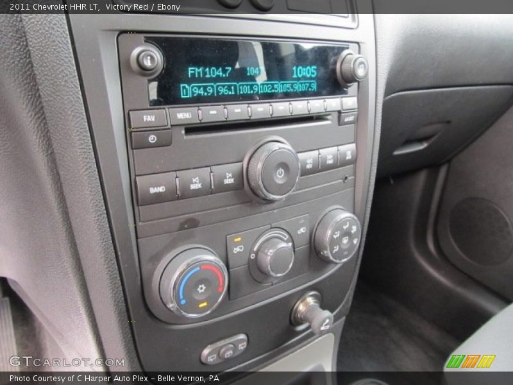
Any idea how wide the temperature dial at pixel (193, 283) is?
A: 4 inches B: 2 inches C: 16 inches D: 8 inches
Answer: B: 2 inches
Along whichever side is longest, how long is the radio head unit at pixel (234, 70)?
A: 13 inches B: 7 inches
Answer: B: 7 inches
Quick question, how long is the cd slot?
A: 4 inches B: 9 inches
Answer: A: 4 inches
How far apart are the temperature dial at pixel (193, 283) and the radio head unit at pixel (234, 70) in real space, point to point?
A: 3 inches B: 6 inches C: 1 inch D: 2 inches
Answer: B: 6 inches
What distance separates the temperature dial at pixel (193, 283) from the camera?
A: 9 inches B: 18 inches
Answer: B: 18 inches
